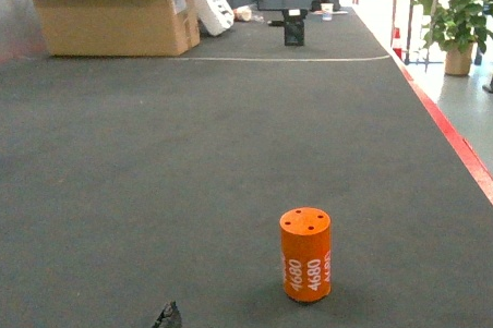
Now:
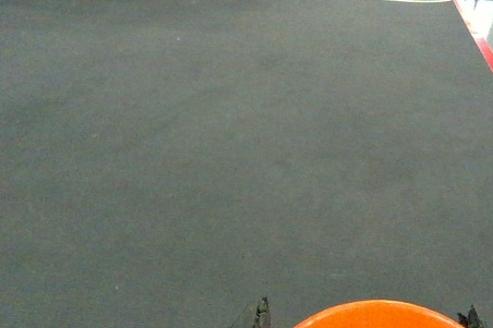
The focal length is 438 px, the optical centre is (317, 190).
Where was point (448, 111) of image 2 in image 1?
[385, 140]
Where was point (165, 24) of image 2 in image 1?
[128, 92]
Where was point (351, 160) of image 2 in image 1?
[296, 182]
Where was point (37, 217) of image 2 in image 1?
[4, 247]
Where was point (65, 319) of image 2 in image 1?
[28, 322]
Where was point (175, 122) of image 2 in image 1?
[135, 165]
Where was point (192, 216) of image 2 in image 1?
[149, 234]
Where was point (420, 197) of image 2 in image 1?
[357, 205]
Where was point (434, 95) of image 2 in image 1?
[373, 129]
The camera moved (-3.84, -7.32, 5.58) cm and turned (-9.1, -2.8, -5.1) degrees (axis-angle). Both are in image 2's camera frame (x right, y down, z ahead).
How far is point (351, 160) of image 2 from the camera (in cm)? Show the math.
Same point in image 1: (296, 182)
Lens distortion: small
Corrected for the turn = (296, 182) rotated by (9.1, 2.8, 5.1) degrees = (321, 111)
Shift in y = 111 − 160 = -49 px
Pixels from centre = 111 − 190 = -79 px
Depth = (focal length × move down − pixels from centre × move ahead) / shift = (438 × (-7.32) − (-79) × 5.58) / (-49) = (-3206.16 − (-440.82)) / (-49) = -2765.34 / (-49) = 56.4 cm
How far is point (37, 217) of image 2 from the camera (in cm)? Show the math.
Same point in image 1: (4, 247)
Lens distortion: small
Corrected for the turn = (4, 247) rotated by (9.1, 2.8, 5.1) degrees = (35, 150)
Shift in y = 150 − 217 = -67 px
Pixels from centre = 150 − 190 = -40 px
Depth = (focal length × move down − pixels from centre × move ahead) / shift = (438 × (-7.32) − (-40) × 5.58) / (-67) = (-3206.16 − (-223.2)) / (-67) = -2982.96 / (-67) = 44.5 cm
